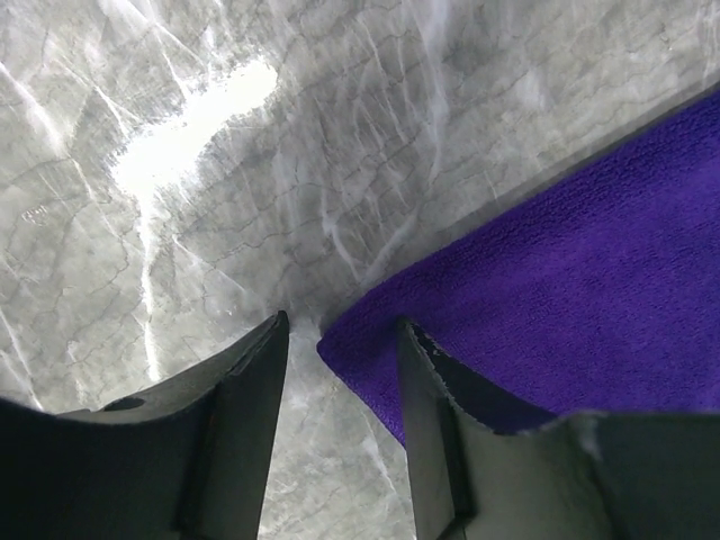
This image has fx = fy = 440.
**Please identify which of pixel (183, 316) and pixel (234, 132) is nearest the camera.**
pixel (234, 132)

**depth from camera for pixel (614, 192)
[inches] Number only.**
5.3

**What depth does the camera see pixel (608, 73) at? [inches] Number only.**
4.9

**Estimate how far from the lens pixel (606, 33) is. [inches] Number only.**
4.8

